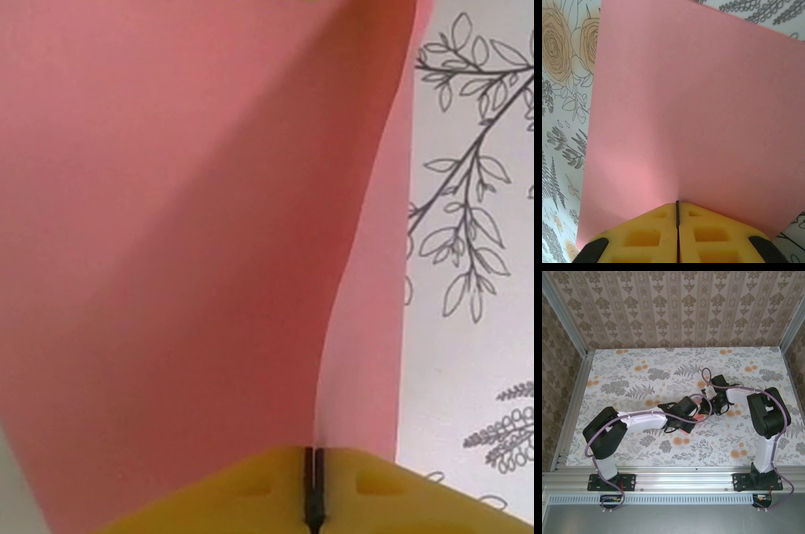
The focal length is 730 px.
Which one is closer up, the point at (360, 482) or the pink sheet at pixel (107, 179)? The point at (360, 482) is closer to the camera.
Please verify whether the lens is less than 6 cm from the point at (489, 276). Nope
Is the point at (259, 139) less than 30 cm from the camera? Yep
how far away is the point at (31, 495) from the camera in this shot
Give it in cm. The camera is 12.3 cm from the point at (31, 495).
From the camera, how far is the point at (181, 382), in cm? The depth is 12.4 cm.
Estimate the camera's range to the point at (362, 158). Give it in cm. Somewhere near 12.5 cm.
